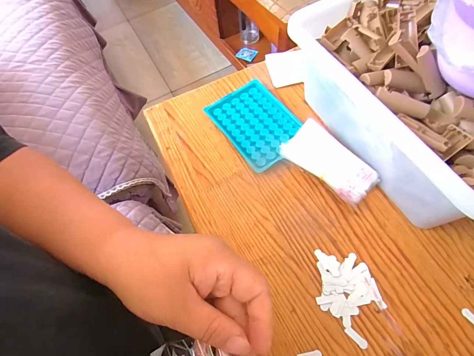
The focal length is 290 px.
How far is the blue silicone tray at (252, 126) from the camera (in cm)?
39.5
